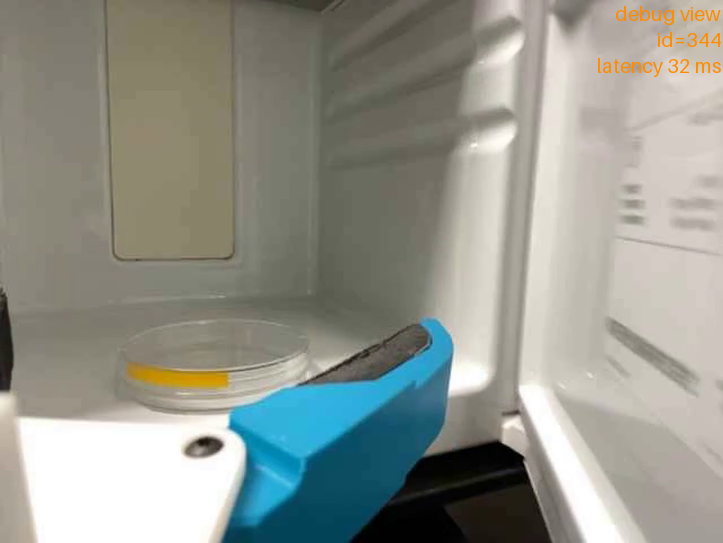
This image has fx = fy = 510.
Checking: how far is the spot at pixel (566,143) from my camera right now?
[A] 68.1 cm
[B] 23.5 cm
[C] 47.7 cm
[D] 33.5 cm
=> B
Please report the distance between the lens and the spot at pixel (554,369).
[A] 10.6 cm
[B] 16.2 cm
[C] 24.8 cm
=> C
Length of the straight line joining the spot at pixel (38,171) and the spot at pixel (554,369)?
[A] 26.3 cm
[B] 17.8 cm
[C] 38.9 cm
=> C
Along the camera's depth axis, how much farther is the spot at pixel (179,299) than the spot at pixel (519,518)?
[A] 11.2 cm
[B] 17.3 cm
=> B
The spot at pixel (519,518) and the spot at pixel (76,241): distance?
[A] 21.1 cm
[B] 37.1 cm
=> B
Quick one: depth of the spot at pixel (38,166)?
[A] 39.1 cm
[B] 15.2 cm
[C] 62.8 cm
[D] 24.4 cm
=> A
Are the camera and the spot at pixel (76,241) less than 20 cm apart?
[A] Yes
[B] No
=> B
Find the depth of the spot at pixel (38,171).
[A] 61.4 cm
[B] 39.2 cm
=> B
